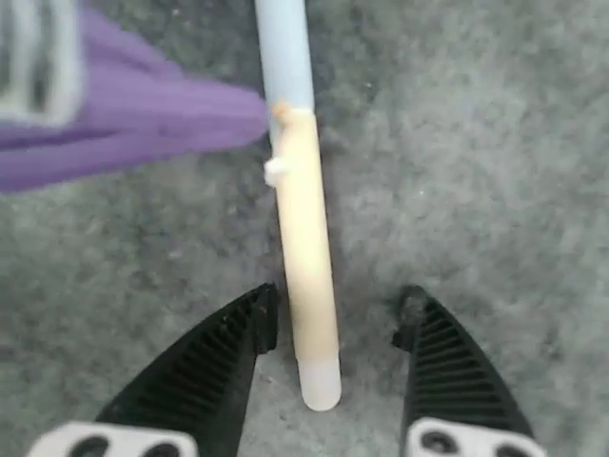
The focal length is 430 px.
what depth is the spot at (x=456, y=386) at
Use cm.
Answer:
8.8 cm.
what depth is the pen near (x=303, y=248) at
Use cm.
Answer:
11.4 cm.
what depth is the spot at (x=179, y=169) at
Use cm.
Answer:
11.9 cm.
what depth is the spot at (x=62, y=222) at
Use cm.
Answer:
12.2 cm.
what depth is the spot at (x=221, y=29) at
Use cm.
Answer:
11.5 cm.
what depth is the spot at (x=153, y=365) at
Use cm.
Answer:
9.2 cm.
